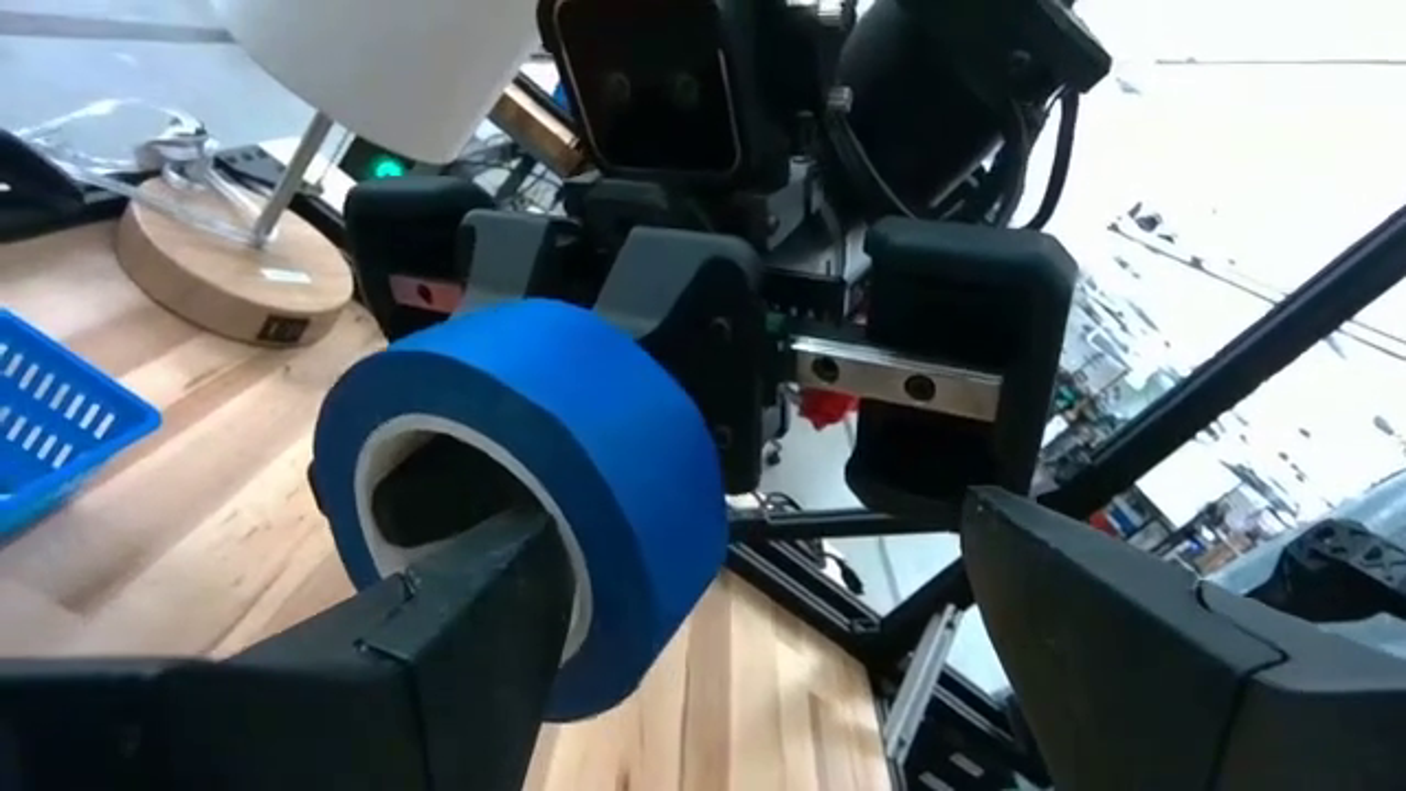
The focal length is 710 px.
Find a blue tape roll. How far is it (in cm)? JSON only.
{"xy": [519, 376], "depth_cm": 9.0}
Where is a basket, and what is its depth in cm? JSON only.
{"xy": [75, 416], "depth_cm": 32.1}
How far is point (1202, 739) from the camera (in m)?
0.061
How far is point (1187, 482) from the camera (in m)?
3.435
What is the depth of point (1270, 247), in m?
3.384
